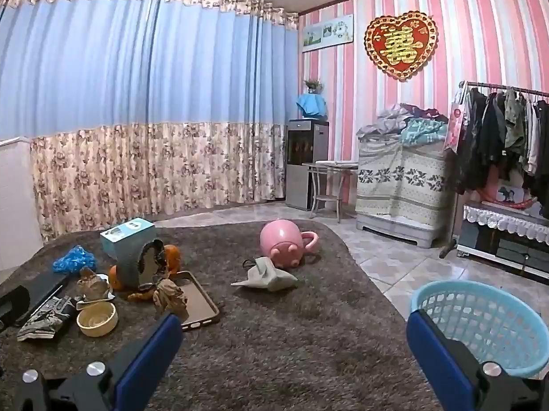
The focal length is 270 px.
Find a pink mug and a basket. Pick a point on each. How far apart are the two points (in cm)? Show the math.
Pink mug: pixel (280, 237), depth ≈ 46.0 cm
Basket: pixel (494, 323), depth ≈ 37.0 cm
Gap in the image plane ≈ 41.2 cm
Depth gap = 46.0 − 37.0 = 9.0 cm
Straight-line distance = √(gap in the image plane² + depth gap²) = √(41.2² + 9.0²) = 42.2 cm
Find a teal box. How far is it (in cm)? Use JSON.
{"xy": [125, 239], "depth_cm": 47.6}
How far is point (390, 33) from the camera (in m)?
2.098
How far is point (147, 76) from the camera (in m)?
1.958
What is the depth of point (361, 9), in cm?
221.5
